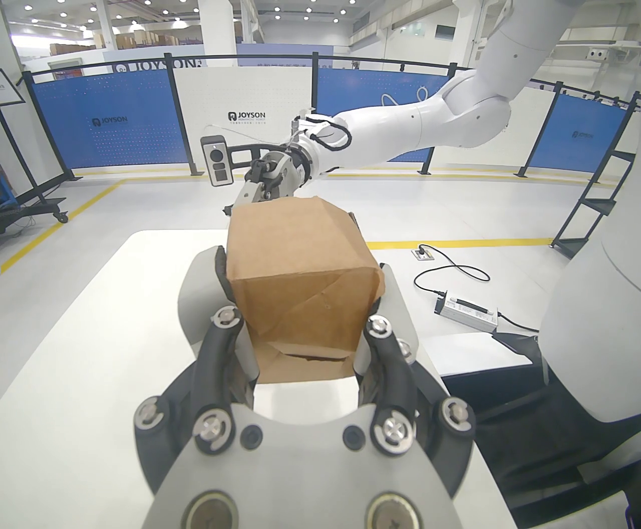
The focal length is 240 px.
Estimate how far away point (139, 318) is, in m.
0.39
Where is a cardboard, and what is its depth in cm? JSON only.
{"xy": [306, 278], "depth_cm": 9.9}
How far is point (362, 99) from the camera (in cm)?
249.5
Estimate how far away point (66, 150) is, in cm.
252.4
